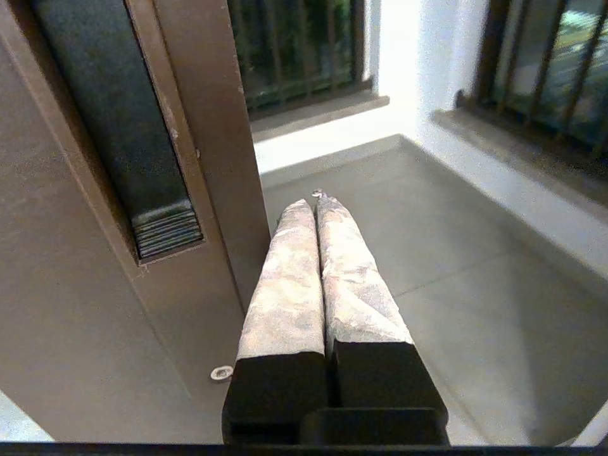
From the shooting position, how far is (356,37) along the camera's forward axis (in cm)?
189.6

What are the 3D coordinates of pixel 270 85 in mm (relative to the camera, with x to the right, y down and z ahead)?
(-157, -643, 1855)

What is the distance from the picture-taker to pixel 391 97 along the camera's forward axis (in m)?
2.011

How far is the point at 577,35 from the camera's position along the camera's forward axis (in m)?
1.350

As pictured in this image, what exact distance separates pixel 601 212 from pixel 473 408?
0.714 m

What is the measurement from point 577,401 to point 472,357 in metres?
0.261

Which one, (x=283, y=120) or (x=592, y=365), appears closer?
(x=592, y=365)

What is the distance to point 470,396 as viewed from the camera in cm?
110.2

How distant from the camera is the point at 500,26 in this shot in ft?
5.085

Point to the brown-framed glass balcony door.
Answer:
(57, 208)

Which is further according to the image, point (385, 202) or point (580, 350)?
point (385, 202)

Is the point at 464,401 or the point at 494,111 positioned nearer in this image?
the point at 464,401

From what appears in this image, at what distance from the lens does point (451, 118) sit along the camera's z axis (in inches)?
71.44

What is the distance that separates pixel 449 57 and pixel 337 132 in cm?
54.5

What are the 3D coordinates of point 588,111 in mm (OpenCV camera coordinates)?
(909, -373, 1382)

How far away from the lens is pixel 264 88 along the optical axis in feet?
6.126

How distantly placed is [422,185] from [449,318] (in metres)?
0.674

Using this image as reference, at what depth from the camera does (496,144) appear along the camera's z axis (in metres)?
1.612
